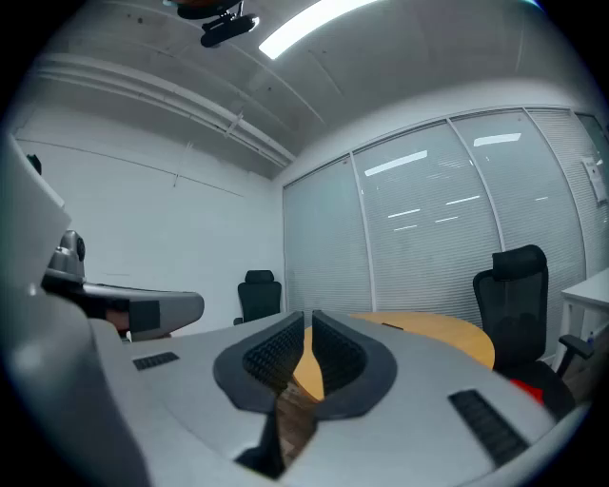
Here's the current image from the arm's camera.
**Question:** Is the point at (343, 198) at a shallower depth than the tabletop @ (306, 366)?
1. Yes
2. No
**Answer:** 2. No

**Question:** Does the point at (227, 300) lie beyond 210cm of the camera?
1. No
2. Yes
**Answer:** 1. No

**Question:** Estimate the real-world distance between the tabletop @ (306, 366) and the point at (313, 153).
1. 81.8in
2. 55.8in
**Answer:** 1. 81.8in

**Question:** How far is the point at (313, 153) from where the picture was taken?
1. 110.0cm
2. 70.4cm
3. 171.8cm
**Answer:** 3. 171.8cm

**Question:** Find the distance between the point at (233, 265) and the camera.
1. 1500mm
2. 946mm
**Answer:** 1. 1500mm

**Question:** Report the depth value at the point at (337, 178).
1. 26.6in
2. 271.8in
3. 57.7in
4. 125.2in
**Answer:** 3. 57.7in

